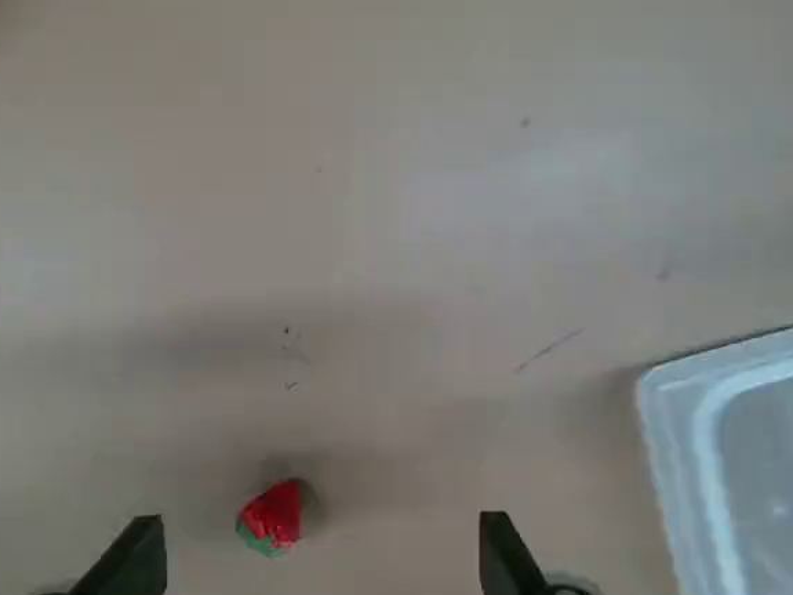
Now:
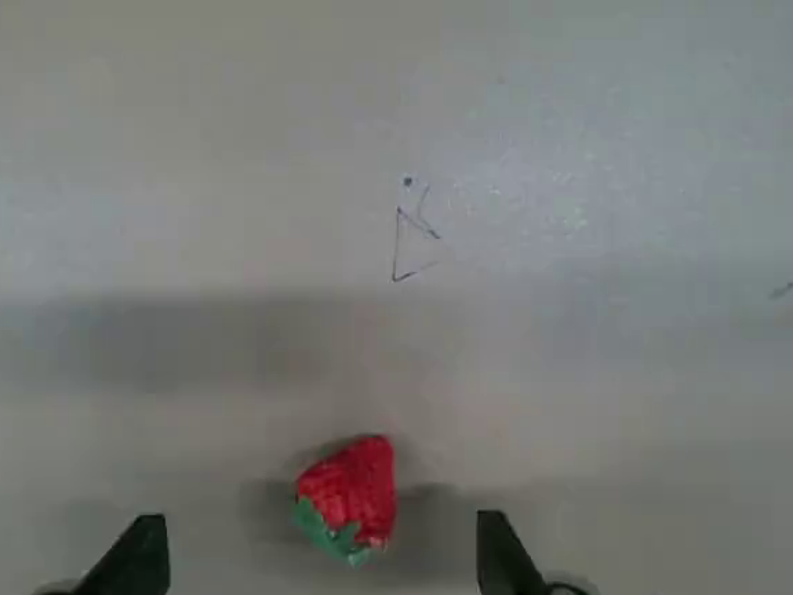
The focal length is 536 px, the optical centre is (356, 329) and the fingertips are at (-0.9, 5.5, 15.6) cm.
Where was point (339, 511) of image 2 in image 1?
[263, 529]
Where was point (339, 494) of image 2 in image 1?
[262, 519]
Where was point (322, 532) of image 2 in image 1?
[254, 541]
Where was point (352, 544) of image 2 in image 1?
[272, 547]
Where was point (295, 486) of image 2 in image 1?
[237, 516]
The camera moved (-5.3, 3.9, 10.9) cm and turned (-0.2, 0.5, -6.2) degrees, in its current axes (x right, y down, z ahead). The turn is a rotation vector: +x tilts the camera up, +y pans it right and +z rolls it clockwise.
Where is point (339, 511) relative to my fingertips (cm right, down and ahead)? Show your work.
In image 1: (263, 529)
Lens distortion: small
Without the rotation = (263, 529) rotated by (0.2, -0.5, 6.2) degrees = (237, 516)
Disparity in x = 237 − 339 = -102 px
Pixels from centre = 237 − 356 = -119 px
Depth = (focal length × move right − pixels from centre × move ahead) ÷ disparity = (536 × (-5.3) − (-119) × 10.9) ÷ (-102) = (-2840.8 − (-1297.1)) ÷ (-102) = -1543.7 ÷ (-102) = 15.1 cm
Right of the camera = (x − centre x) × depth ÷ focal length = (339 − 356) × 15.1 ÷ 536 = -0.5 cm
Down from the camera = (y − centre y) × depth ÷ focal length = (511 − 329) × 15.1 ÷ 536 = 5.1 cm
From the fingertips = (right, down, depth) − fingertips = (-0.5, 5.1, 15.1) − (-0.9, 5.5, 15.6) = (0.4, -0.4, -0.5) cm
If I closed now, would that point be between the fingertips? yes
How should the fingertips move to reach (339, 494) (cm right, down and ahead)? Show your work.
In image 1: (262, 519)
Lens distortion: small
Without the rotation = (262, 519) rotated by (0.2, -0.5, 6.2) degrees = (237, 506)
Disparity in x = 237 − 339 = -102 px
Pixels from centre = 237 − 356 = -119 px
Depth = (focal length × move right − pixels from centre × move ahead) ÷ disparity = (536 × (-5.3) − (-119) × 10.9) ÷ (-102) = (-2840.8 − (-1297.1)) ÷ (-102) = -1543.7 ÷ (-102) = 15.1 cm
Right of the camera = (x − centre x) × depth ÷ focal length = (339 − 356) × 15.1 ÷ 536 = -0.5 cm
Down from the camera = (y − centre y) × depth ÷ focal length = (494 − 329) × 15.1 ÷ 536 = 4.6 cm
From the fingertips = (right, down, depth) − fingertips = (-0.5, 4.6, 15.1) − (-0.9, 5.5, 15.6) = (0.4, -0.9, -0.5) cm
If I closed now, would that point be between the fingertips? yes
